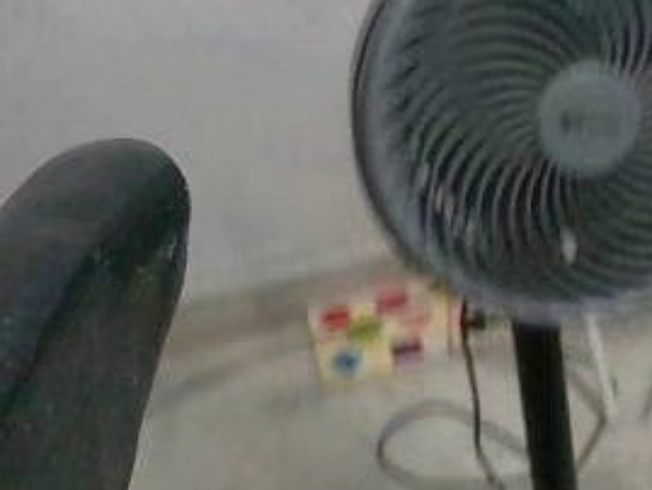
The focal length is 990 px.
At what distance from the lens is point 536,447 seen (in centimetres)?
78.3

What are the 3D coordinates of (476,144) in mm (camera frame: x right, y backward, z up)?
(87, -558, 58)

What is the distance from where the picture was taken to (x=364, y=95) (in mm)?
538

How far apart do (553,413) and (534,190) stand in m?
0.26

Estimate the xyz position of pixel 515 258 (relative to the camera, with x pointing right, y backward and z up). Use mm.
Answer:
(113, -582, -8)

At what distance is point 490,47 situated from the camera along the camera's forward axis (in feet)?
1.77

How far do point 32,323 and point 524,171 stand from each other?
51.3 cm

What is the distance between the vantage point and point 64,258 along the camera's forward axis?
0.08m

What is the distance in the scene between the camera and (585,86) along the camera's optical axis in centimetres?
53.9

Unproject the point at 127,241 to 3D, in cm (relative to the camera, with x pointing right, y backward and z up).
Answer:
(-1.6, -8.4, 0.0)

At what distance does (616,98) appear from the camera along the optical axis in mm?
542

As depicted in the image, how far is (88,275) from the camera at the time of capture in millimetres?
76

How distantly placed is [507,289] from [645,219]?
0.09 m

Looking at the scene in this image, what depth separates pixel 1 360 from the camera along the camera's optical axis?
0.07 m

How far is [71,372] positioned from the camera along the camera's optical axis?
74mm

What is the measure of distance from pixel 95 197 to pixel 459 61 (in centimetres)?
47.3
